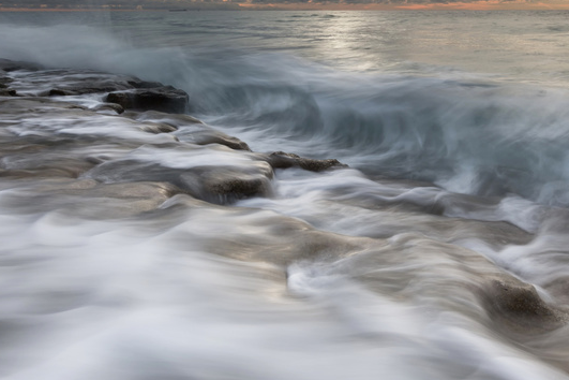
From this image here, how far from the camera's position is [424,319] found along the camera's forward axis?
237 centimetres

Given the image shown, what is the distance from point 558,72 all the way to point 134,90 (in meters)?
9.62

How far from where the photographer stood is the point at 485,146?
7774 millimetres

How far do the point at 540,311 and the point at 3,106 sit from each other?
7.81 metres

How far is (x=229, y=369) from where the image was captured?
78.9 inches

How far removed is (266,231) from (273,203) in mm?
1297

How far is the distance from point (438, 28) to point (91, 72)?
1076 inches

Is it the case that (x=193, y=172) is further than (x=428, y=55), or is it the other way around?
(x=428, y=55)

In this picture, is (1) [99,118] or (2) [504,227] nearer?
(2) [504,227]

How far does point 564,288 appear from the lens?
325cm

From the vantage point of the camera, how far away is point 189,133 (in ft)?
23.6

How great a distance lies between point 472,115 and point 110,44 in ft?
56.8

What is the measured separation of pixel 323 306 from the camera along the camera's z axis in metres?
2.58

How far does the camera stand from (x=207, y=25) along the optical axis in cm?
4913

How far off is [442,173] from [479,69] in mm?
7367

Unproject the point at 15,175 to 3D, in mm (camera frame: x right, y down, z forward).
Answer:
(-2192, -132, 4620)

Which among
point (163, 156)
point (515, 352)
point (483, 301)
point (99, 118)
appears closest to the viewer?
point (515, 352)

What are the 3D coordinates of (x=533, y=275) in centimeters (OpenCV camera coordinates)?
(166, 56, 362)

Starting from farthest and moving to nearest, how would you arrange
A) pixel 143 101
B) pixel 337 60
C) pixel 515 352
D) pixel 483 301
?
pixel 337 60 → pixel 143 101 → pixel 483 301 → pixel 515 352

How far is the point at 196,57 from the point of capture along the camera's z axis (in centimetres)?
1866

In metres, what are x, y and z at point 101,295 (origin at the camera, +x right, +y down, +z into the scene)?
(-0.83, 0.48, 2.61)

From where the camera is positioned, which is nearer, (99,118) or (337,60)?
(99,118)

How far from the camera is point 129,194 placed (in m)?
4.12
